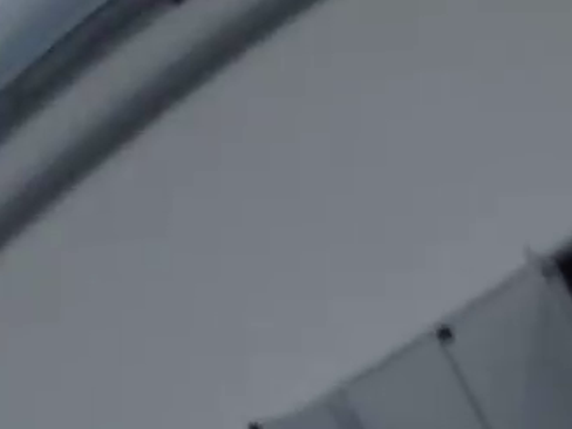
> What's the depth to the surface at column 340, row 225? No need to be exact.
Somewhere near 429 cm.
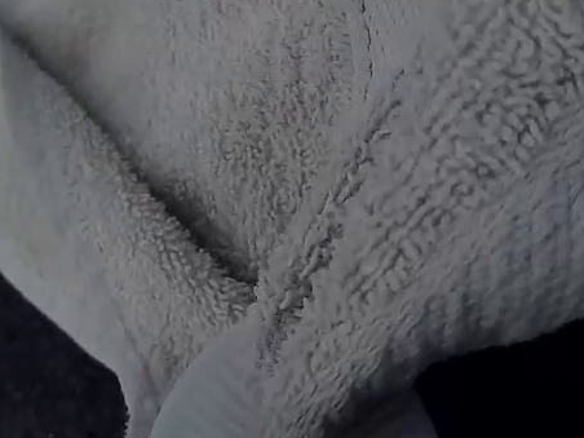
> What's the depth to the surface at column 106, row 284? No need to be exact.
Somewhere near 16 cm.
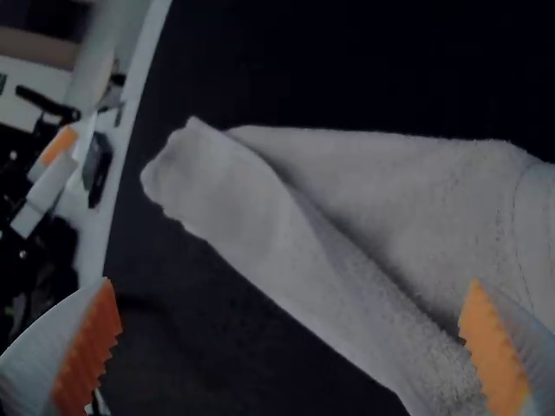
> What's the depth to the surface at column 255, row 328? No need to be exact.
Somewhere near 32 cm.
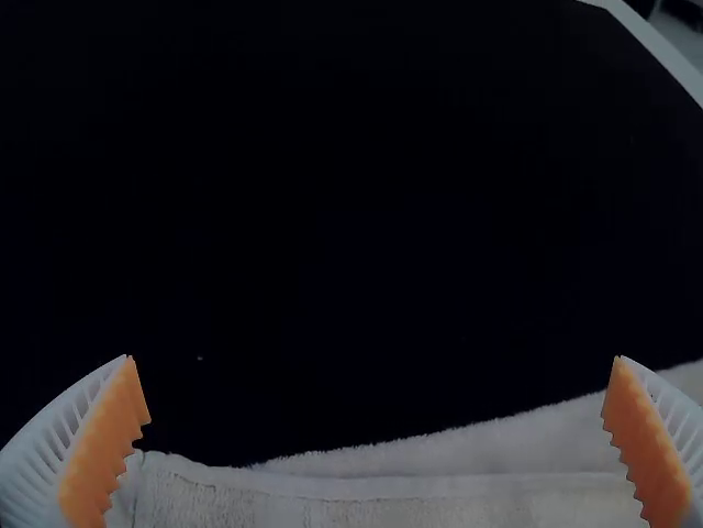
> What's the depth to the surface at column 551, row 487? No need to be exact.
Somewhere near 26 cm.
